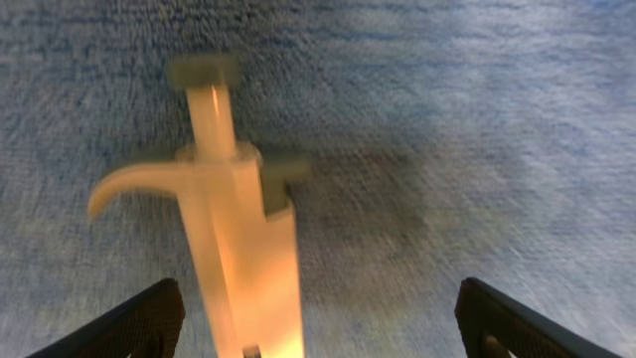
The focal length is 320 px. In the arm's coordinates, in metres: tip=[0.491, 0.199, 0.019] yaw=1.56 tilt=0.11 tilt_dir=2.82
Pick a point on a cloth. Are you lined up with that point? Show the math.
Cloth: pixel (517, 120)
Spot straight below the gripper: (314, 249)
Error right in the image ≈ 0.063 m
Error up in the image ≈ 0.049 m
Image right, in the arm's axes = (cos(yaw), sin(yaw)) = (cos(1.56), sin(1.56)) = (0.011, 1.000)
Image up, in the arm's axes = (-sin(yaw), cos(yaw)) = (-1.000, 0.011)
Move = error right × image right + error up × image up = 0.063 × (0.011, 1.000) + 0.049 × (-1.000, 0.011) = (-0.048, 0.064) m
Target = tip + move = (0.491, 0.199) + (-0.048, 0.064) = (0.443, 0.263) m
Length of the move = √((-0.048)² + 0.064²) = 0.080 m
Lined up (within 0.02 m)? 0.080 ≥ 0.02, so no
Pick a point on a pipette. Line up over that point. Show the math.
Pipette: pixel (238, 249)
Spot straight below the gripper: (314, 249)
Error right in the image ≈ -0.021 m
Error up in the image ≈ 0.015 m
Image right, in the arm's axes = (cos(yaw), sin(yaw)) = (cos(1.56), sin(1.56)) = (0.011, 1.000)
Image up, in the arm's axes = (-sin(yaw), cos(yaw)) = (-1.000, 0.011)
Move = error right × image right + error up × image up = -0.021 × (0.011, 1.000) + 0.015 × (-1.000, 0.011) = (-0.015, -0.021) m
Target = tip + move = (0.491, 0.199) + (-0.015, -0.021) = (0.476, 0.178) m
Length of the move = √((-0.015)² + (-0.021)²) = 0.026 m
Lined up before moving (within 0.02 m)? 0.026 ≥ 0.02, so no
